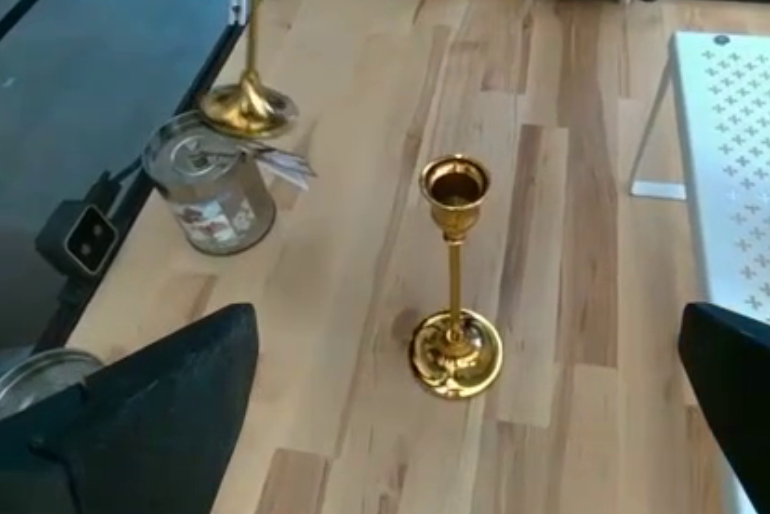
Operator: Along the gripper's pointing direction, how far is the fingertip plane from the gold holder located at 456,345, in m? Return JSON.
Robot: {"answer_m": 0.262}
